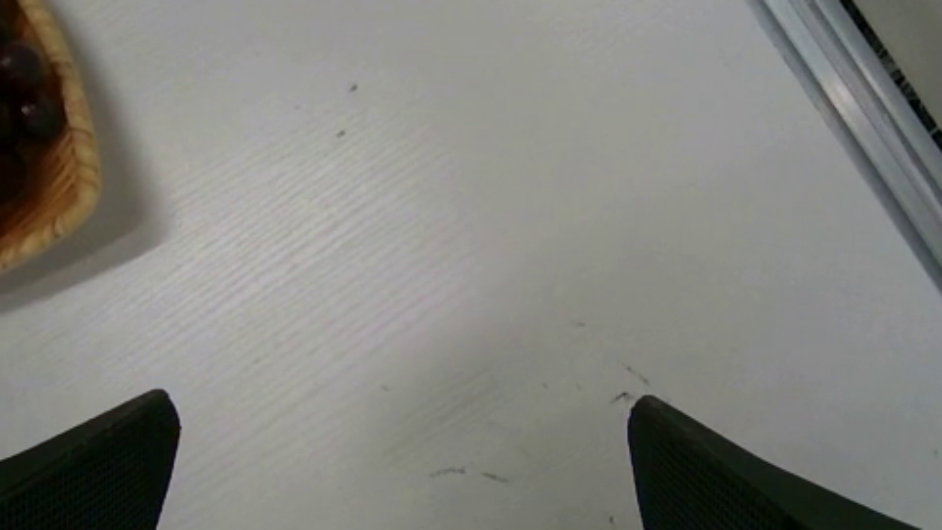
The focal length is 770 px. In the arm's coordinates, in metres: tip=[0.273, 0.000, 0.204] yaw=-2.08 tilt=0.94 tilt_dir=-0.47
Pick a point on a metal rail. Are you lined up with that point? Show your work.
Metal rail: at (862, 102)
Spot straight below the gripper: (438, 388)
Error right in the image ≈ 0.191 m
Error up in the image ≈ 0.131 m
Image right, in the arm's axes = (cos(yaw), sin(yaw)) = (cos(-2.08), sin(-2.08)) = (-0.487, -0.873)
Image up, in the arm's axes = (-sin(yaw), cos(yaw)) = (0.873, -0.487)
Move = error right × image right + error up × image up = 0.191 × (-0.487, -0.873) + 0.131 × (0.873, -0.487) = (0.021, -0.231) m
Target = tip + move = (0.273, 0.000) + (0.021, -0.231) = (0.294, -0.231) m
Length of the move = √(0.021² + (-0.231)²) = 0.232 m
Lined up (within 0.02 m)? 0.232 ≥ 0.02, so no
